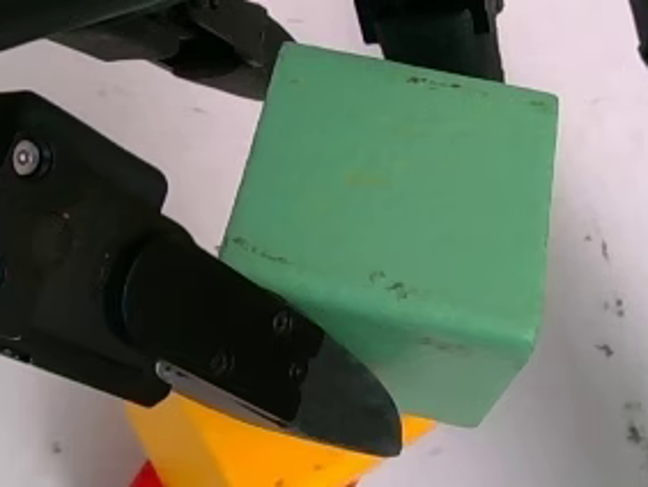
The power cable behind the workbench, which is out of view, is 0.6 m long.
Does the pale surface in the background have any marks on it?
Yes, it has scattered dark smudges and specks.
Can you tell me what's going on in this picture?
Black gripper fingers are around a green block, with a yellow-orange block and a bit of red visible below it on a pale, marked surface.
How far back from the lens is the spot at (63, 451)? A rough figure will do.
Approx. 250 millimetres.
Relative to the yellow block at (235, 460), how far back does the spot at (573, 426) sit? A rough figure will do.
Approx. 122 millimetres.
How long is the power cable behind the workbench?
The power cable is 0.6 m long.
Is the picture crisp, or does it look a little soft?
It looks a little soft, with fine details slightly blurred.
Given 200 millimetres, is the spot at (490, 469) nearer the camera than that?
No.
